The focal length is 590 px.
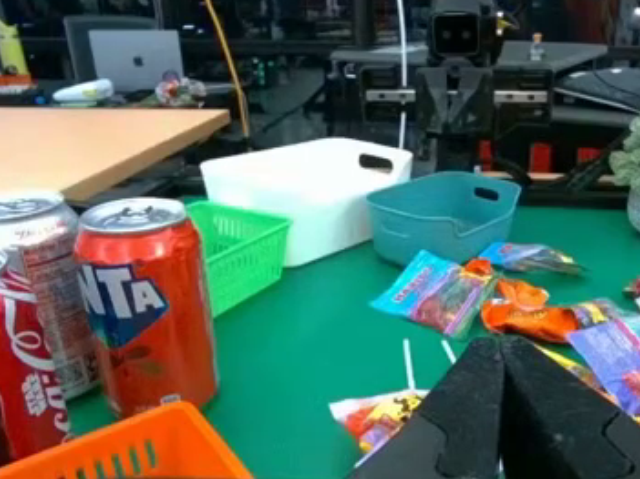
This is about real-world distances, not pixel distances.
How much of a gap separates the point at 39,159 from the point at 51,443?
73.4 cm

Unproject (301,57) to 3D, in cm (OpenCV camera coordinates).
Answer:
(-8.7, -104.8, 350.7)

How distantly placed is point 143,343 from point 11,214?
10.3 cm

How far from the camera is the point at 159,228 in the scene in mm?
327

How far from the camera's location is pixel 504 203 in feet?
1.98

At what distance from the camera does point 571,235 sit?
605 mm

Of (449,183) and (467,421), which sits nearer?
(467,421)

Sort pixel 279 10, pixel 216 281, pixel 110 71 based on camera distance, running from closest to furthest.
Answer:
1. pixel 216 281
2. pixel 110 71
3. pixel 279 10

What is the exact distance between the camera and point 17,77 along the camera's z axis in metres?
2.46

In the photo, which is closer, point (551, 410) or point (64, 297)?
point (551, 410)

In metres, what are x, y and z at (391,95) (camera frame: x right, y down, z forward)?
(0.071, -0.140, 0.578)

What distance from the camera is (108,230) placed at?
0.32m

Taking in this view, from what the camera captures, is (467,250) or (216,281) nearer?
(216,281)

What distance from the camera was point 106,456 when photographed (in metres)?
0.27

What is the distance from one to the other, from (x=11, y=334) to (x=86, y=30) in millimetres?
2793

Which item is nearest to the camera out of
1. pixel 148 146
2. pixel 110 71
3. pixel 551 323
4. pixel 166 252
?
pixel 166 252

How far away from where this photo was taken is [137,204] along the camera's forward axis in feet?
1.18

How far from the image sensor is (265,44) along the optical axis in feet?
11.31

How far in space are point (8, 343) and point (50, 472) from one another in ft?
0.19

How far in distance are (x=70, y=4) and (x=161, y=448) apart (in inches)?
145.68

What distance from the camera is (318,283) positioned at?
532mm

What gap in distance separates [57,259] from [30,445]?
0.357 ft

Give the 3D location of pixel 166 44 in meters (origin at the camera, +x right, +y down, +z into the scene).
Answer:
(-0.563, -0.737, 2.393)
